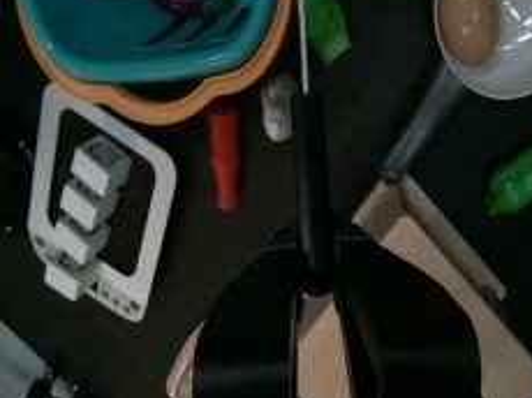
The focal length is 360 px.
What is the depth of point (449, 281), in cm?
25.2
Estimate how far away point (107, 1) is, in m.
0.292
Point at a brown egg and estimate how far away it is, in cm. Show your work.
Pixel: (468, 3)
Edges: (438, 15), (498, 15)
Size in the image = 498 − 438 = 60 px
True size ≈ 4.3 cm
Depth = focal length × true size ÷ size in the image = 360 × 4.3 ÷ 60 = 25.8 cm
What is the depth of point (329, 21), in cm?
31.1
